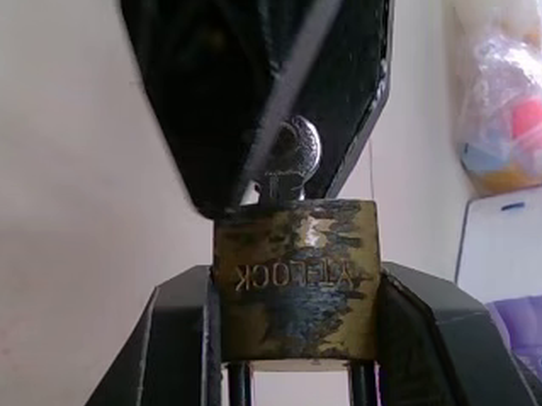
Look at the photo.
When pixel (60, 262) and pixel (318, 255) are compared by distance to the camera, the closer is pixel (318, 255).
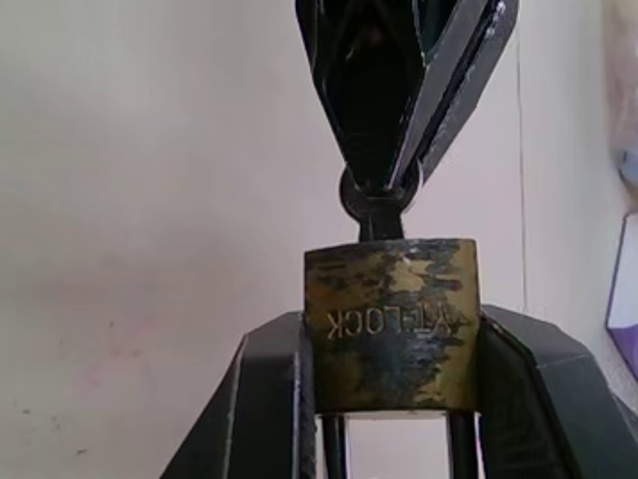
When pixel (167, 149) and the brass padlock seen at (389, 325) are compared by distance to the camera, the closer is the brass padlock seen at (389, 325).
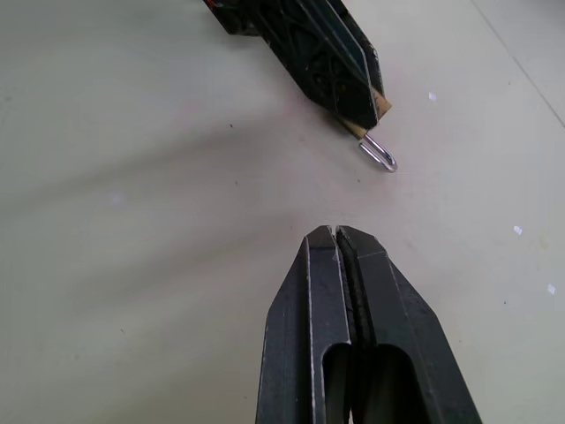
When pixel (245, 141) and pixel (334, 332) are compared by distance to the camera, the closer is pixel (334, 332).
